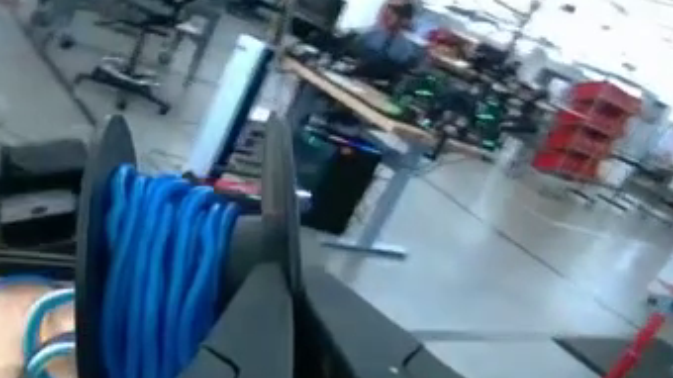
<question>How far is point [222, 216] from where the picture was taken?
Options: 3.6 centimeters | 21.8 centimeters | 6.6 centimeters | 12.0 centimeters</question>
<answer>12.0 centimeters</answer>
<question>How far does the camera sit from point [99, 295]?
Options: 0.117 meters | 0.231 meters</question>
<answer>0.117 meters</answer>
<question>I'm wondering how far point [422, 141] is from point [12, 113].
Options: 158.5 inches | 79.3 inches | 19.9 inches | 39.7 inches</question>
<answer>79.3 inches</answer>
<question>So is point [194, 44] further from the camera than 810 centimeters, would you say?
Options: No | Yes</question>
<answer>No</answer>
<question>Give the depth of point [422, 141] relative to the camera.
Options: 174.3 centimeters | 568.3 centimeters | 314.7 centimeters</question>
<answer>314.7 centimeters</answer>
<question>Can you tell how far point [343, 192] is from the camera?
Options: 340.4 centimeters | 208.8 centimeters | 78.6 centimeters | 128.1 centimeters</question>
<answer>340.4 centimeters</answer>
